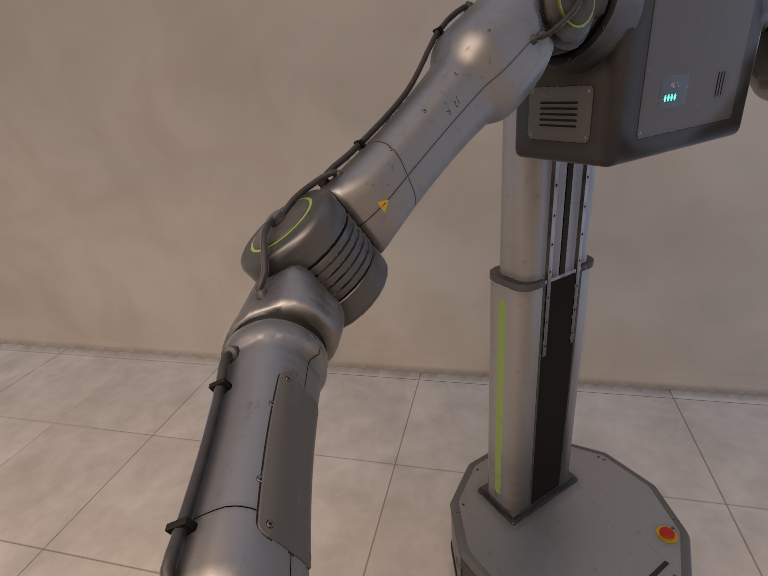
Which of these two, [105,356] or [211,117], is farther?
[105,356]

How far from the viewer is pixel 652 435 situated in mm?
1799

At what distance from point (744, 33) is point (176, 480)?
2.073 m

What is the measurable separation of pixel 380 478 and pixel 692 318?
1402 mm

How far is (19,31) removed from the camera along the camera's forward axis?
2045 millimetres

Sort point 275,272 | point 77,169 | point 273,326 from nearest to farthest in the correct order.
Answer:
point 273,326 < point 275,272 < point 77,169

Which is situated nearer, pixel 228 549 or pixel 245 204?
pixel 228 549

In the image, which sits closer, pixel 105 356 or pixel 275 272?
pixel 275 272

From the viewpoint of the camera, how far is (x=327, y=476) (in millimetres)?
1749

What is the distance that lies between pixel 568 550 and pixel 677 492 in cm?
68.3

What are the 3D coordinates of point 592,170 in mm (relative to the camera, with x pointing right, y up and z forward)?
(425, 239, 944)

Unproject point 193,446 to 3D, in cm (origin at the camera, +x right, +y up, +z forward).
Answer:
(-80.5, -67.0, 196.0)

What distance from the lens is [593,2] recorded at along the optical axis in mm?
539

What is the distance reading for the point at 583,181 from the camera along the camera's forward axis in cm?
93.4

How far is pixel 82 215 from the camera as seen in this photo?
239.4cm

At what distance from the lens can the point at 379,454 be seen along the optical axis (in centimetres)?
182.9

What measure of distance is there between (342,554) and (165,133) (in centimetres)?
186.4

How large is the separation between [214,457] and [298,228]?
18.8 centimetres

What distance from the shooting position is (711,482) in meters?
1.582

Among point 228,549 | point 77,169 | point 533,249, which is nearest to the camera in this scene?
point 228,549

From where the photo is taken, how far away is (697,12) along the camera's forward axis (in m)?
0.632

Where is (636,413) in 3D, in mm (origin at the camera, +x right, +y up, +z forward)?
(1044, -519, 1917)

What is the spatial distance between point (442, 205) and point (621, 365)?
1.060m
